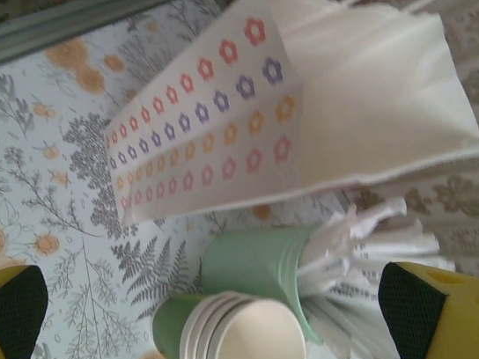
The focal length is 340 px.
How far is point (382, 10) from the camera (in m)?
0.235
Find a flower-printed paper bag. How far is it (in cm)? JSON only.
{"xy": [252, 135], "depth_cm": 19.5}
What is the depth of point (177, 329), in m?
0.302
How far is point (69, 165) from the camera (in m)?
0.366
